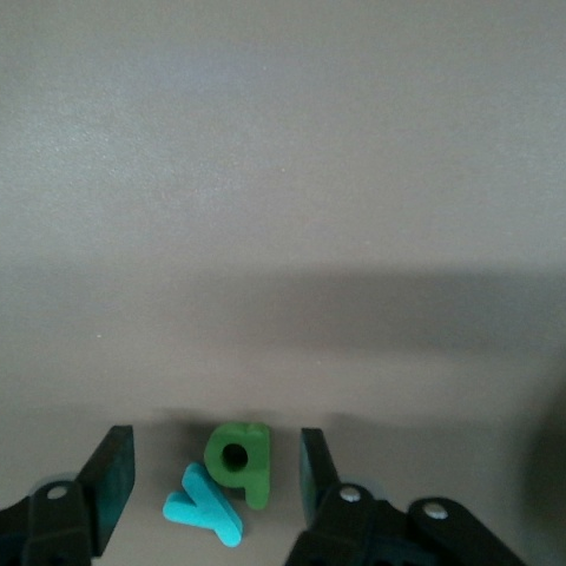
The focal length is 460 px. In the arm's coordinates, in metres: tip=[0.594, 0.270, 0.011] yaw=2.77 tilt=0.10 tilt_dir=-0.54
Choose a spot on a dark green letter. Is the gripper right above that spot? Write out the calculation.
Dark green letter: at (241, 462)
Spot straight below the gripper: (223, 439)
Gap right in the image ~ 0.007 m
Gap up in the image ~ -0.012 m
Image right, in the arm's axes = (cos(yaw), sin(yaw)) = (cos(2.77), sin(2.77)) = (-0.932, 0.363)
Image up, in the arm's axes = (-sin(yaw), cos(yaw)) = (-0.363, -0.932)
Move = gap right * image right + gap up * image up = 0.007 * (-0.932, 0.363) + (-0.012) * (-0.363, -0.932) = (-0.002, 0.014) m
Target = tip + move = (0.594, 0.270) + (-0.002, 0.014) = (0.592, 0.284) m
Length of the move = sqrt((-0.002)**2 + 0.014**2) = 0.014 m
Lined up (within 0.02 m)? 0.014 < 0.02, so yes
